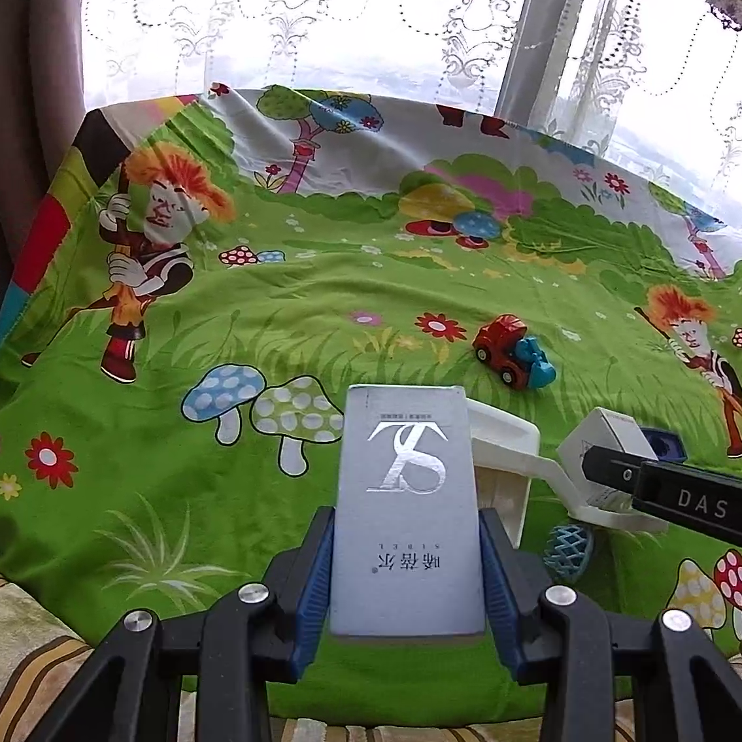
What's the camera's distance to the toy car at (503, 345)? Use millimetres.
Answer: 278 mm.
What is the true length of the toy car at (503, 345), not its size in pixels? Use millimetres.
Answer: 59 mm.
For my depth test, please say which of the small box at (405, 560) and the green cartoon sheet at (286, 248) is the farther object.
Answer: The green cartoon sheet.
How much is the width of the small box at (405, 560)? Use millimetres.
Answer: 40 mm.
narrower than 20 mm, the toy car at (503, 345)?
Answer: No.
